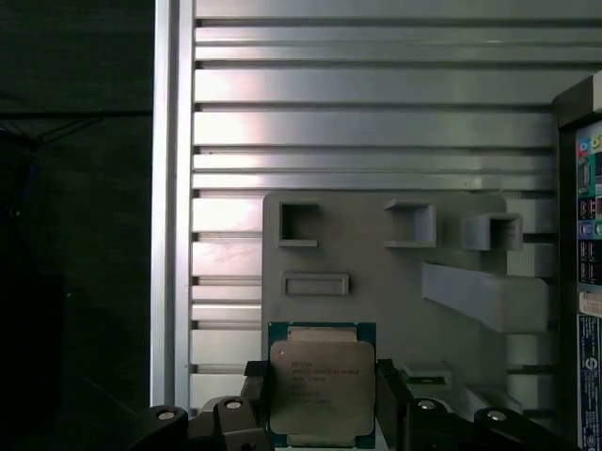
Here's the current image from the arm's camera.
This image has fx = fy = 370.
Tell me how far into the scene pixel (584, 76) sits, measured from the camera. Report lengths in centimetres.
Depth: 33.9 centimetres.
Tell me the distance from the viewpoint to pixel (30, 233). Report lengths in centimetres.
It's roughly 119.7 centimetres from the lens.
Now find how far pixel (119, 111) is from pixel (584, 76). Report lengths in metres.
Roughly 1.221 metres.
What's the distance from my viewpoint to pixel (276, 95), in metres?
About 0.343 metres from the camera.
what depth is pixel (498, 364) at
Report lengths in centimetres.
That's 32.8 centimetres.
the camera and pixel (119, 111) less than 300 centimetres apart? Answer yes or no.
yes
